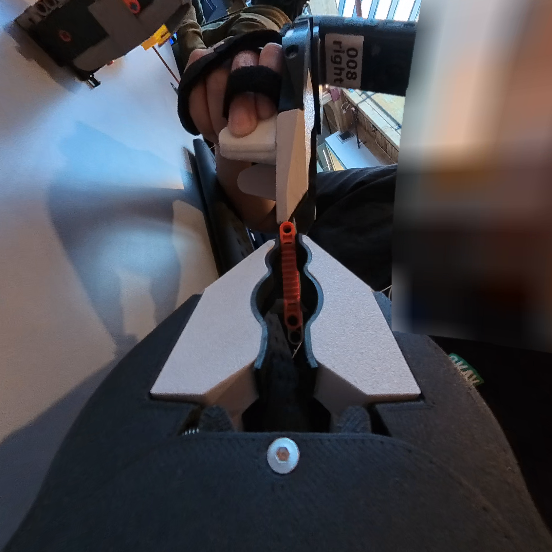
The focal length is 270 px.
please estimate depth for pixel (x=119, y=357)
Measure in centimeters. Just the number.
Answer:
14.3
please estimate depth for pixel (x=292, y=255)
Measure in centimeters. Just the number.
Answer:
13.9
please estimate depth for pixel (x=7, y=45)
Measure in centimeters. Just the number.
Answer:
17.8
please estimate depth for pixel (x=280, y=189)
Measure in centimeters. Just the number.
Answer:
14.8
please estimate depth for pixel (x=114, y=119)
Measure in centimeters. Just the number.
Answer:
25.9
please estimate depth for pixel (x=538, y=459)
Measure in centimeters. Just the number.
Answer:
21.9
